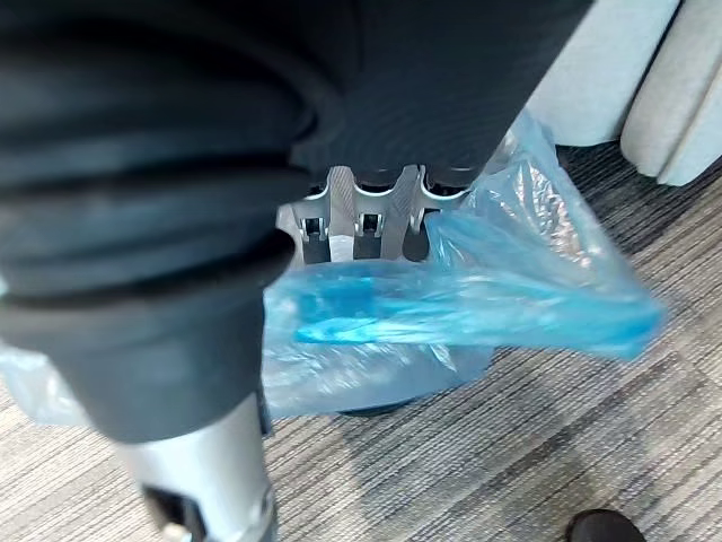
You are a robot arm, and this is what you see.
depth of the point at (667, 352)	0.332 m.
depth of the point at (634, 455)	0.302 m.
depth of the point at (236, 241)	0.055 m.
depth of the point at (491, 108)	0.064 m.
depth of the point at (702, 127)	0.233 m.
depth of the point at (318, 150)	0.064 m.
